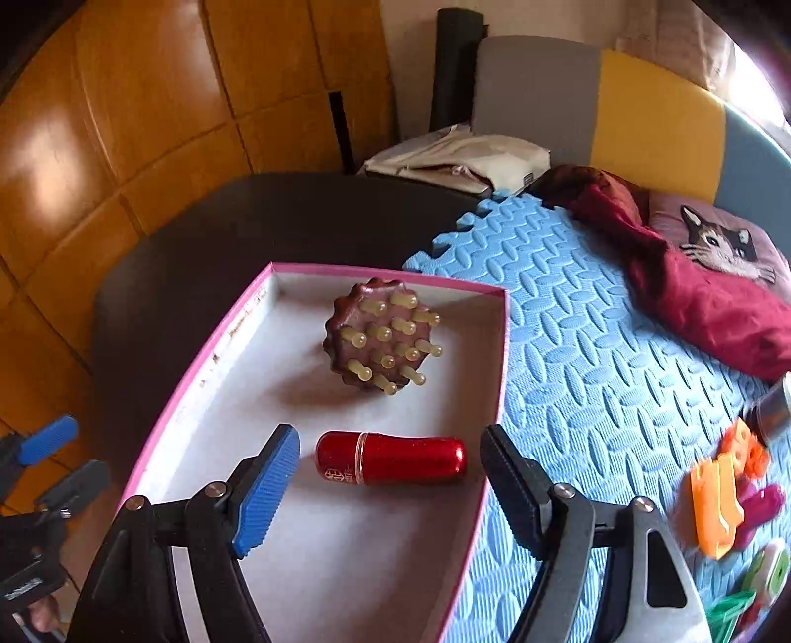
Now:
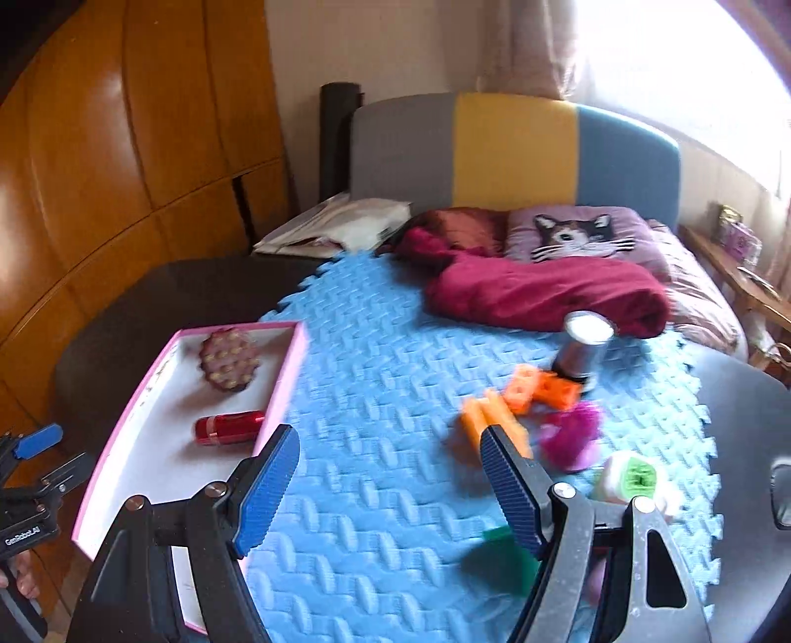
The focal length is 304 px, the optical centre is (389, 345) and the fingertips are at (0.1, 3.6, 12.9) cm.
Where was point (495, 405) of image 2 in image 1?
[728, 477]
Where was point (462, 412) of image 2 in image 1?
[691, 475]
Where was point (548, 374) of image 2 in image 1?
[753, 437]
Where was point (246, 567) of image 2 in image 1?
out of view
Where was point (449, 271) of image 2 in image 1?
[667, 264]
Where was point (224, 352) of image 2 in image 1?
[379, 321]
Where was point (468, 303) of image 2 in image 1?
[685, 314]
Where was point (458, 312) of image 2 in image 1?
[680, 324]
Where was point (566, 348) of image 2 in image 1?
[768, 408]
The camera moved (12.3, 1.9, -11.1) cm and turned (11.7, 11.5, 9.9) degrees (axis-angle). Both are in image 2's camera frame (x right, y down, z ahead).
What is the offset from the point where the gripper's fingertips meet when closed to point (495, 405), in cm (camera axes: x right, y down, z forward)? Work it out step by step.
In image 1: (728, 477)
Lens distortion: too large to triangulate
Estimated depth ≈ 21.8 cm
Right of the camera ≈ 8.1 cm
Down from the camera ≈ 4.5 cm
Offset = (right, down, depth) − fingertips = (8.1, 4.5, 21.8) − (0.1, 3.6, 12.9) = (8.0, 0.9, 8.9) cm
Between the fingers? no
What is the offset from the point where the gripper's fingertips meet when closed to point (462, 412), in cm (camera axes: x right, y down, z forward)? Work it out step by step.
In image 1: (691, 475)
Lens distortion: too large to triangulate
Estimated depth ≈ 23.5 cm
Right of the camera ≈ 5.9 cm
Down from the camera ≈ 5.4 cm
Offset = (right, down, depth) − fingertips = (5.9, 5.4, 23.5) − (0.1, 3.6, 12.9) = (5.8, 1.8, 10.6) cm
Between the fingers? no
